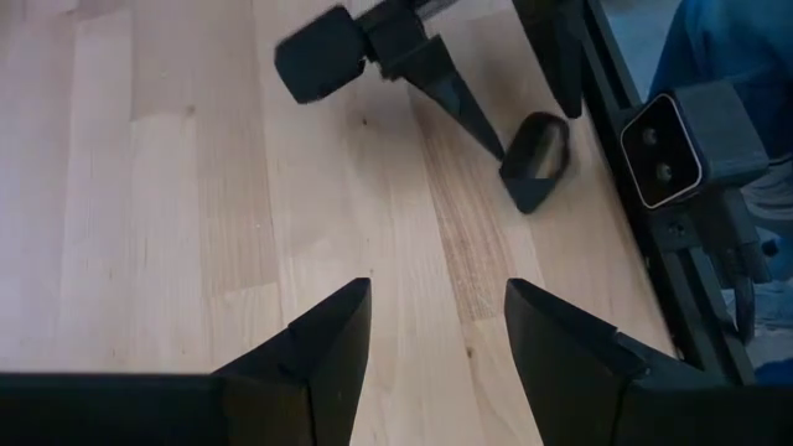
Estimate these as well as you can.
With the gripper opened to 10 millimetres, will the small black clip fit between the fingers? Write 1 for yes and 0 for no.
0
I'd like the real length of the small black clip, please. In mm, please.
51
